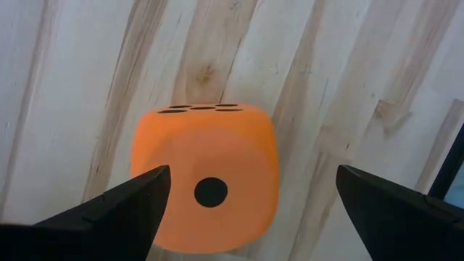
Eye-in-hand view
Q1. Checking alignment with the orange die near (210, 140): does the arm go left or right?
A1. Left.

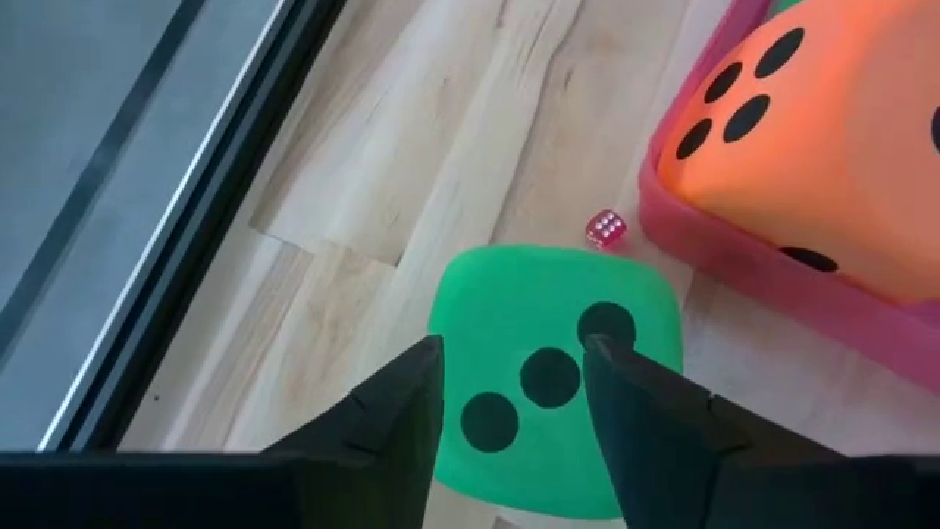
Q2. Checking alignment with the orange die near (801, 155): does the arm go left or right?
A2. Right.

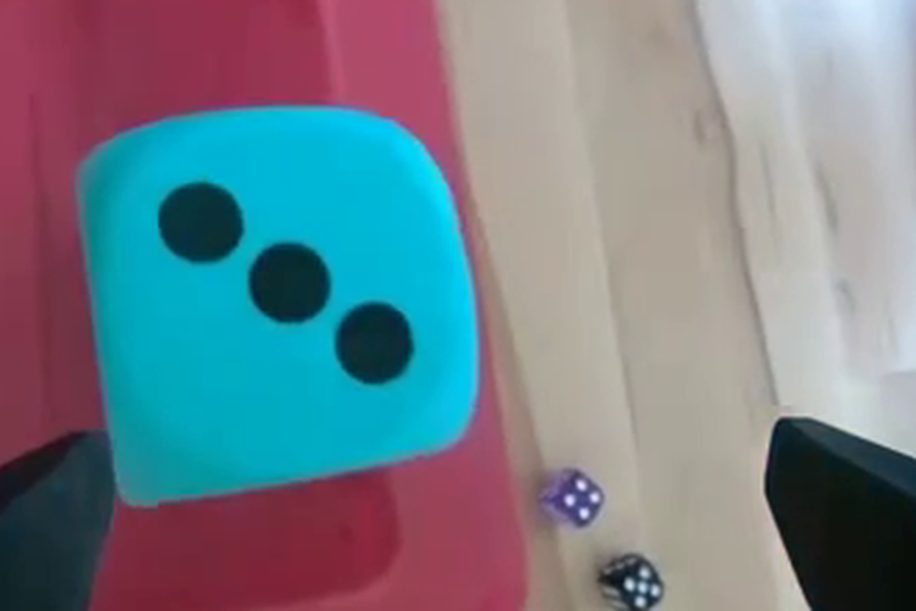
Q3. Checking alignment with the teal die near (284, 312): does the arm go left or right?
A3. Left.

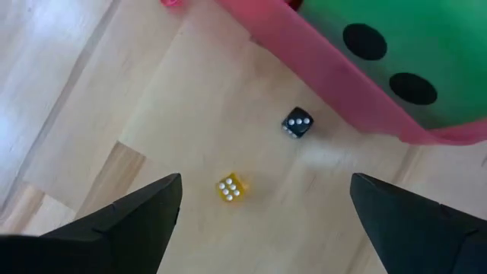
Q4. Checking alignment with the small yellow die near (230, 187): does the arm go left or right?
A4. Left.

